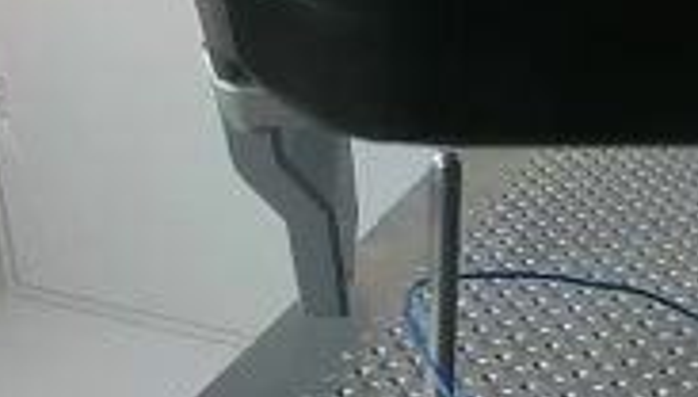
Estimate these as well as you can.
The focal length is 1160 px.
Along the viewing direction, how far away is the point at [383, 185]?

about 1.55m

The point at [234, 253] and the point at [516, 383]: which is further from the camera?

the point at [234, 253]

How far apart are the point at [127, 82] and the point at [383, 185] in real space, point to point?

about 0.40m

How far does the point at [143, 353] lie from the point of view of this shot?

about 1.79m

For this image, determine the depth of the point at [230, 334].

about 1.78m

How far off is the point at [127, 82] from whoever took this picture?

about 1.67m

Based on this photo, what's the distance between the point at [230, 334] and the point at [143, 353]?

about 0.13m

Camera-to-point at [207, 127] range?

about 1.64m

